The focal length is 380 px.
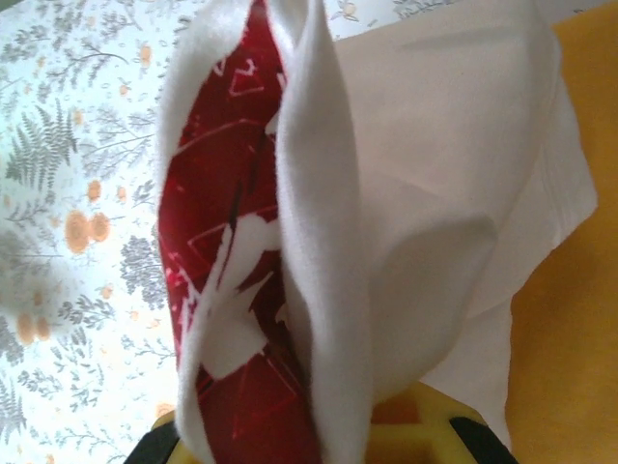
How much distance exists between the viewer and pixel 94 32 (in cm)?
37.3

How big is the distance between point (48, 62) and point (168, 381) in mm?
369

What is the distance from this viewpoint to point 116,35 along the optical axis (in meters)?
0.357

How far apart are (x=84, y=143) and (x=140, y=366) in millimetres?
236

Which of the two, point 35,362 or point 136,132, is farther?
point 35,362

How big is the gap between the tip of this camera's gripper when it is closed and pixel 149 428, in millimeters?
352

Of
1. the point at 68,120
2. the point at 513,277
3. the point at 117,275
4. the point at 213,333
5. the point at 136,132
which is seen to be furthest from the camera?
the point at 68,120

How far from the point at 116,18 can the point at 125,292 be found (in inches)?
10.38

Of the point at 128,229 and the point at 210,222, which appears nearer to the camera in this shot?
the point at 210,222

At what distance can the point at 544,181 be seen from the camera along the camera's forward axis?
169 millimetres

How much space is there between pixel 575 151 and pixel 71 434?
1.794 feet

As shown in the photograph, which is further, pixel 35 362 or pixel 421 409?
pixel 35 362

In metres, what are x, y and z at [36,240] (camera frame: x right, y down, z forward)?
(-0.329, 0.010, 0.445)

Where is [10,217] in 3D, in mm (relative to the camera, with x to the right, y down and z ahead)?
(-383, -19, 472)

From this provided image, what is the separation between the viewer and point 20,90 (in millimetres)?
444

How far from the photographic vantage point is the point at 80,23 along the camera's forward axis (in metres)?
0.383

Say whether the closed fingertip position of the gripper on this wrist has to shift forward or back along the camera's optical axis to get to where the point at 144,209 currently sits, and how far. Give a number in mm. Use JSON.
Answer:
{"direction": "forward", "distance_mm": 258}

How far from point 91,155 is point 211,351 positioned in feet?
1.308

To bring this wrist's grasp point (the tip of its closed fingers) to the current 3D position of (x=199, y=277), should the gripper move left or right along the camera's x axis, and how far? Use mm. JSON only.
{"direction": "left", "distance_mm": 20}

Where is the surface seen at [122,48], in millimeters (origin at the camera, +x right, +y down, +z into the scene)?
(-180, -174, 355)

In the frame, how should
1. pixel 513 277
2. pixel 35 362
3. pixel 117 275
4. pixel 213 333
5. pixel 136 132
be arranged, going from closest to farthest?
pixel 213 333 < pixel 513 277 < pixel 136 132 < pixel 117 275 < pixel 35 362

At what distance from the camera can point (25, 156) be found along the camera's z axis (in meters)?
0.447

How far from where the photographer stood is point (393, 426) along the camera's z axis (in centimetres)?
6.3

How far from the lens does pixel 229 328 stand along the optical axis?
65 mm

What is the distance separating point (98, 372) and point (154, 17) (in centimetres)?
35.9

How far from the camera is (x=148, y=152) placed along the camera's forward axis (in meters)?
0.345

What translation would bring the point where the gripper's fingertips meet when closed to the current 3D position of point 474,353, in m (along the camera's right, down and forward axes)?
(0.080, 0.025, 0.094)
